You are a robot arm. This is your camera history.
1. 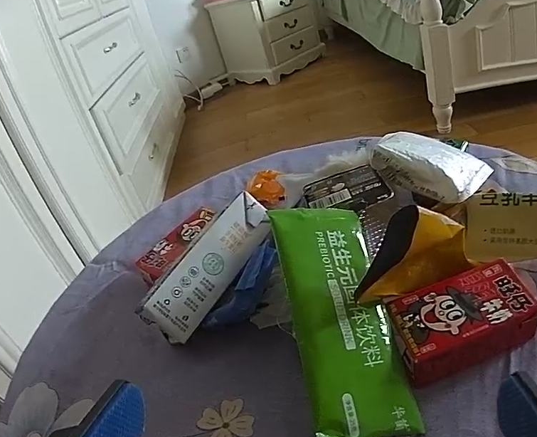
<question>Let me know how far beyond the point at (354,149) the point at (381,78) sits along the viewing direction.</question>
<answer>The range offset of the point at (381,78) beyond the point at (354,149) is 1.71 m.</answer>
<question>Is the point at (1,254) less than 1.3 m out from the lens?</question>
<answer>yes</answer>
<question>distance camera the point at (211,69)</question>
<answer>The distance from the camera to the point at (211,69) is 2.71 m.</answer>
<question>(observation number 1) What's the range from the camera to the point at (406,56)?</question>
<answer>Relative to the camera, the point at (406,56) sits at a depth of 1.66 m.</answer>
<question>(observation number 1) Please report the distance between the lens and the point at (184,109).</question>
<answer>The camera depth at the point at (184,109) is 2.52 m.</answer>
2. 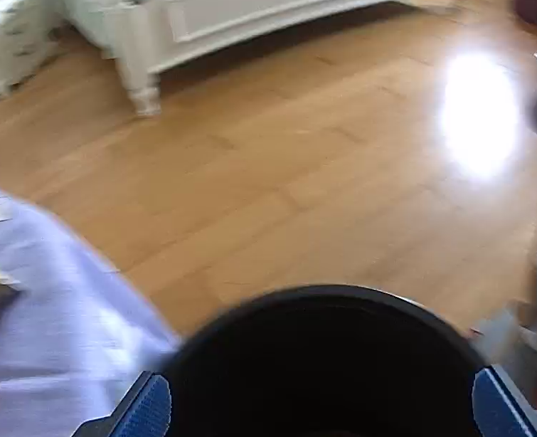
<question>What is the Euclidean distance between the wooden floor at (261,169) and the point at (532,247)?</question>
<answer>The direct distance between the wooden floor at (261,169) and the point at (532,247) works out to 0.73 m.</answer>
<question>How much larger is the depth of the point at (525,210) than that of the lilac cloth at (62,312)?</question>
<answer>The point at (525,210) is farther from the camera than the lilac cloth at (62,312) by 0.73 m.</answer>
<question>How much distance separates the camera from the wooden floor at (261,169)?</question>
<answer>Measured from the camera, the wooden floor at (261,169) is 1.20 m away.</answer>
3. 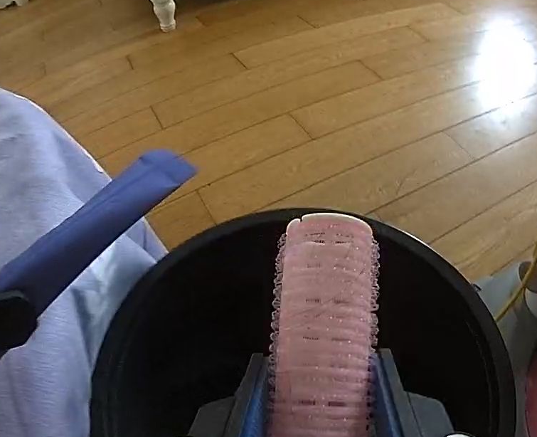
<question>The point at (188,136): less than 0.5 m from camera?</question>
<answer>no</answer>
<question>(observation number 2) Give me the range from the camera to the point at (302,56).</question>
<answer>The range from the camera to the point at (302,56) is 1.74 m.</answer>
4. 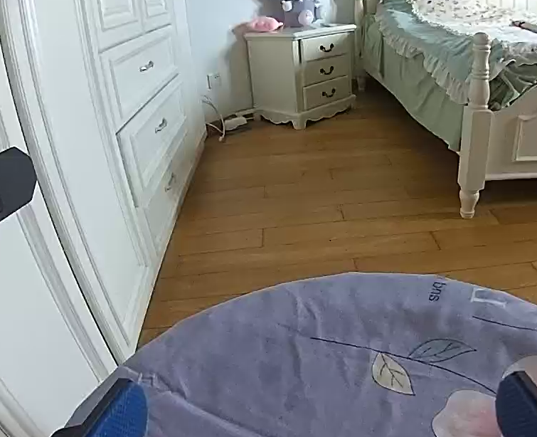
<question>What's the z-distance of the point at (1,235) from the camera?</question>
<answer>Looking through the camera, the point at (1,235) is about 0.61 m away.</answer>
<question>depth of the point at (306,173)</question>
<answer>The point at (306,173) sits 2.00 m from the camera.</answer>
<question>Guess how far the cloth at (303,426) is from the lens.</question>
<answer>Along the camera's viewing axis, the cloth at (303,426) is 0.31 m out.</answer>
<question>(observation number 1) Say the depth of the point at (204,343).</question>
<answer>The camera is separated from the point at (204,343) by 0.31 m.</answer>
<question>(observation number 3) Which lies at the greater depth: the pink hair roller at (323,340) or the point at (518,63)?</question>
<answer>Depth comparison of the pink hair roller at (323,340) and the point at (518,63): the farther is the point at (518,63).</answer>
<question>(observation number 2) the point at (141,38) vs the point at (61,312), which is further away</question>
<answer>Between the point at (141,38) and the point at (61,312), the greater distance from the camera belongs to the point at (141,38).</answer>
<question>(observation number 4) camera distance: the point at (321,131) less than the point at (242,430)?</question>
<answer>no</answer>
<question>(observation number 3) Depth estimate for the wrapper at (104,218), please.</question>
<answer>The camera depth at the wrapper at (104,218) is 0.12 m.</answer>
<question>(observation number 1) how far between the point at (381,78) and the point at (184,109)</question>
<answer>From the point at (381,78) to the point at (184,109) it is 1.15 m.</answer>
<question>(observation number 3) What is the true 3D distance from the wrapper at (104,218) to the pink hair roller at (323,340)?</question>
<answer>The 3D distance between the wrapper at (104,218) and the pink hair roller at (323,340) comes to 0.07 m.</answer>
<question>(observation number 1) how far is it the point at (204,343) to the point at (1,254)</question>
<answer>Going straight from the point at (204,343) to the point at (1,254) covers 0.56 m.</answer>
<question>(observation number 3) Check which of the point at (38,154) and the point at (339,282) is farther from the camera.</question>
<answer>Between the point at (38,154) and the point at (339,282), the object deeper in the scene is the point at (38,154).</answer>
